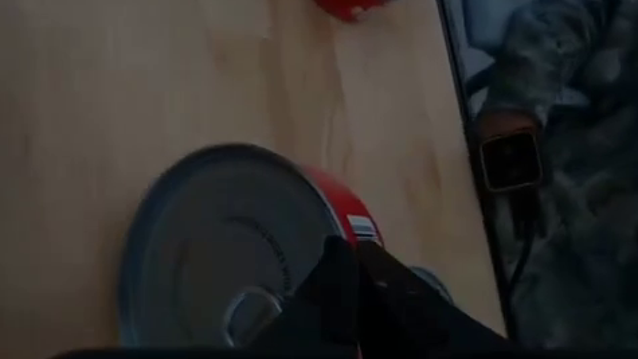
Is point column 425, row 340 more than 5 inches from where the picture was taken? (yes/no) no
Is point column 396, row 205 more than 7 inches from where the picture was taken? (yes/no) yes
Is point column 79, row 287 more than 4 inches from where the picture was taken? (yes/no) yes
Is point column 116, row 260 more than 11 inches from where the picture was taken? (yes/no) no
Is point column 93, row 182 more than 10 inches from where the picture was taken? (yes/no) no
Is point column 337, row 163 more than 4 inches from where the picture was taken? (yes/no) yes
